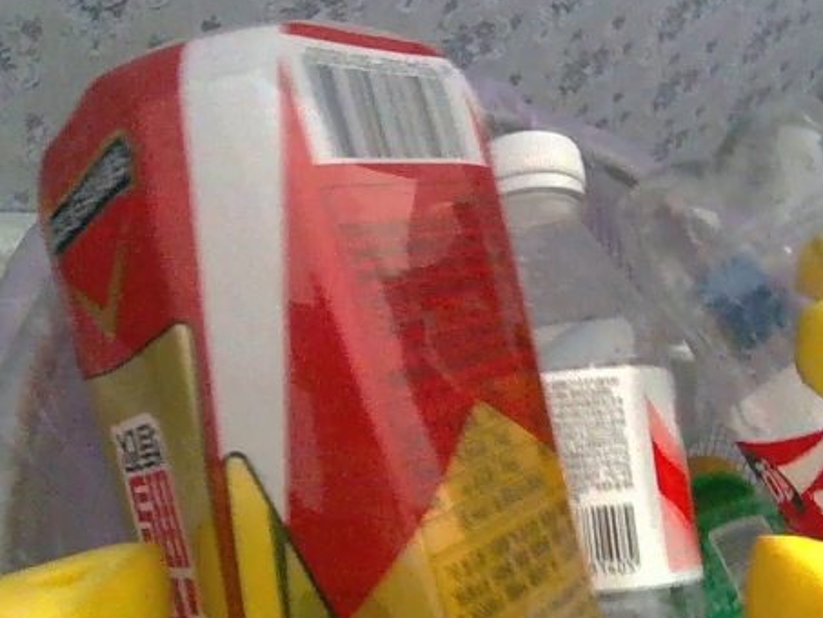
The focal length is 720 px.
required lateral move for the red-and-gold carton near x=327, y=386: left
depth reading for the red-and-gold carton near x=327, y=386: 8.5 centimeters
